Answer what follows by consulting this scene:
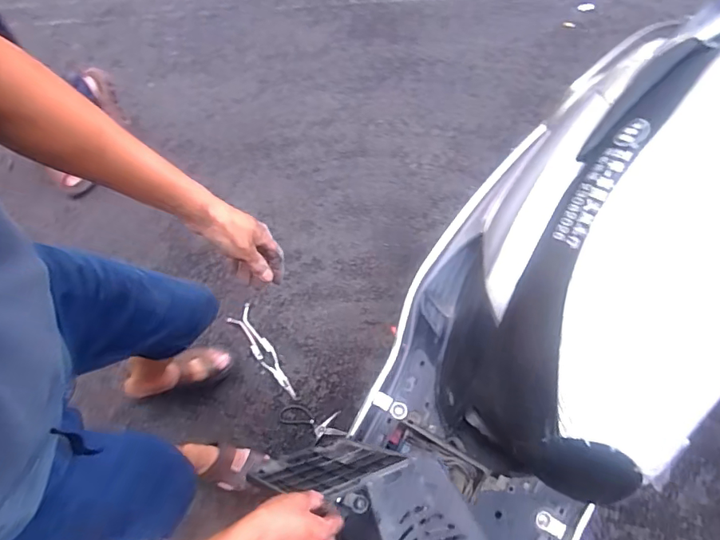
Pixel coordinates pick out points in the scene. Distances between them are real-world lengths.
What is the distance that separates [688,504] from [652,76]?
3.288 ft

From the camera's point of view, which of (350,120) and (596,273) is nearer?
(596,273)

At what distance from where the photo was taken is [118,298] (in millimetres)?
690

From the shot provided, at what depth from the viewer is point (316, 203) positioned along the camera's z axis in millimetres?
1506

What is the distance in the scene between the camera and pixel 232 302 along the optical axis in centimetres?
137.7

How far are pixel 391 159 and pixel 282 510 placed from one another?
1199 mm

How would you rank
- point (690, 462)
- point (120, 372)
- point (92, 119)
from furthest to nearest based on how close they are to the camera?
point (120, 372), point (690, 462), point (92, 119)

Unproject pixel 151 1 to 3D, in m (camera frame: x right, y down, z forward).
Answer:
(-0.805, -1.034, 1.883)

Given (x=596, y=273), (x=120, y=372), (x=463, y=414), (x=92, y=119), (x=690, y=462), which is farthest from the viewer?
(x=120, y=372)

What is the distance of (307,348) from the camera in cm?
133.9

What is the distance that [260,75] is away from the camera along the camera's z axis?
1719mm

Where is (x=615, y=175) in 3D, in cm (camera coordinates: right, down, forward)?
(35.5, -13.2, 68.0)

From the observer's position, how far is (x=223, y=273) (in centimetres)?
142.5

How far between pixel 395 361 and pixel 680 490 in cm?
80.3

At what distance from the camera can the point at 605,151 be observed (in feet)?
2.30

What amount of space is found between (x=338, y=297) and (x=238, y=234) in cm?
83.3

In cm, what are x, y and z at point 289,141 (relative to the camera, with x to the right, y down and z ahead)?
(-22.8, -41.5, 157.7)

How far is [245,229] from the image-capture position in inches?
22.69

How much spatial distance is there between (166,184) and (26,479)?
13.43 inches

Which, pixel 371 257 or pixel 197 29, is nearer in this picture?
pixel 371 257

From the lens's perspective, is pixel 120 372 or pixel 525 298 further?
pixel 120 372

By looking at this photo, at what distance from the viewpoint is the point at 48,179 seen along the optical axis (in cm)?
147.4

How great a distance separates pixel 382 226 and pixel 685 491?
102.5 centimetres
